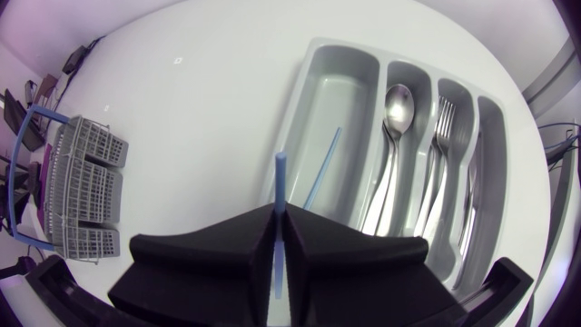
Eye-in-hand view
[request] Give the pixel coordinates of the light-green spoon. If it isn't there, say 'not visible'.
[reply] not visible
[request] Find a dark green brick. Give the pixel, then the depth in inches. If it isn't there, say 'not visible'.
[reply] not visible
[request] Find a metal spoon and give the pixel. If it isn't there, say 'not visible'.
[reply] [397, 100]
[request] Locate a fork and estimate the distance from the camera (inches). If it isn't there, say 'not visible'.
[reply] [445, 100], 7.8 inches
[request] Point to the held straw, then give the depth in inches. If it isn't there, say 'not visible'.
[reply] [280, 182], 3.6 inches
